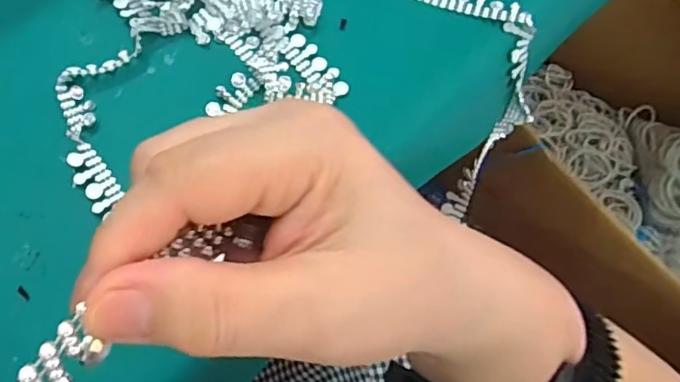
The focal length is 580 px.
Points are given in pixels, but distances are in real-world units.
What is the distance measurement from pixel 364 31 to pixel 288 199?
29.4 centimetres

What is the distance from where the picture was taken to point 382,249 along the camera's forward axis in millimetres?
149

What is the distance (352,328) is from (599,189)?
40.62 inches

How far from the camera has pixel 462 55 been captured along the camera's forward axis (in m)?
0.420

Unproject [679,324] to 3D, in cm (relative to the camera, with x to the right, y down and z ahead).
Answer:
(40.2, 15.6, 80.3)

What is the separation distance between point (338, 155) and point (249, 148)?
22 millimetres

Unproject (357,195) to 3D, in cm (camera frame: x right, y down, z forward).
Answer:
(0.3, 0.1, 14.5)

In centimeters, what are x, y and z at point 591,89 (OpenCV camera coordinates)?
(48.1, -20.4, 121.0)

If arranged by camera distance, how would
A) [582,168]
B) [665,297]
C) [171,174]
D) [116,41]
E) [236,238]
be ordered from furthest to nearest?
[582,168] → [665,297] → [116,41] → [236,238] → [171,174]

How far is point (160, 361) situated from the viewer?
12.78 inches

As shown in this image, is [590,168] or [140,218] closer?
[140,218]

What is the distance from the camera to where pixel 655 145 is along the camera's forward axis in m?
1.068

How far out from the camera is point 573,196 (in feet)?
2.718

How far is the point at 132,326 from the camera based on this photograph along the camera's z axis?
13.0 cm

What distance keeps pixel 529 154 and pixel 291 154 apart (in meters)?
0.754

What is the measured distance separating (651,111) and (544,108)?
173 millimetres

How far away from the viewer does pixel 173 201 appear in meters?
0.133

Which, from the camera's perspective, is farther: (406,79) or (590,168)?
(590,168)

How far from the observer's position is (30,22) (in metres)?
0.377

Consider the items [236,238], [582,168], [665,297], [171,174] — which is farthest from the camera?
[582,168]

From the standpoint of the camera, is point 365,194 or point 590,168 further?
point 590,168

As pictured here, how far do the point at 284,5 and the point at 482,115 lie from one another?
168 millimetres

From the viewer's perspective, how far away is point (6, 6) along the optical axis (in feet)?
1.245
